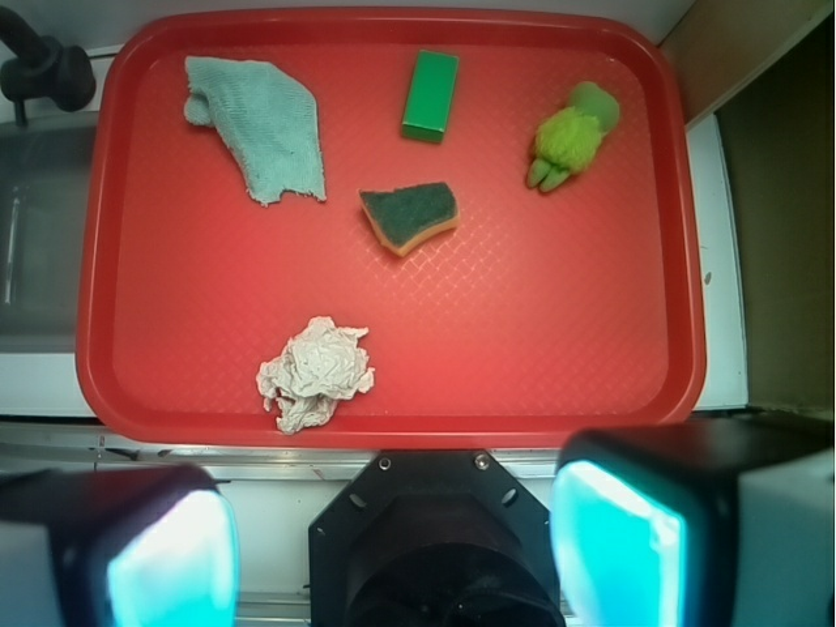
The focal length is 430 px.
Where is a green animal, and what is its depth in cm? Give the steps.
Position in the image: (567, 140)
Opposite edges: (537, 186), (602, 89)
Span in the image = sqrt((602 - 537)**2 + (186 - 89)**2) = 117 px
True span ~ 7.6 cm
Depth = focal length * true span / span in the image = 430 * 7.6 / 117 = 27.9 cm
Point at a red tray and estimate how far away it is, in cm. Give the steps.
Position in the image: (544, 320)
Opposite edges: (86, 228), (694, 228)
Span in the image = 694 - 86 = 608 px
True span ~ 38.9 cm
Depth = focal length * true span / span in the image = 430 * 38.9 / 608 = 27.5 cm
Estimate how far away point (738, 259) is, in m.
0.300
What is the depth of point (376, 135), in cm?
28.1
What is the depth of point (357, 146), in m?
0.279
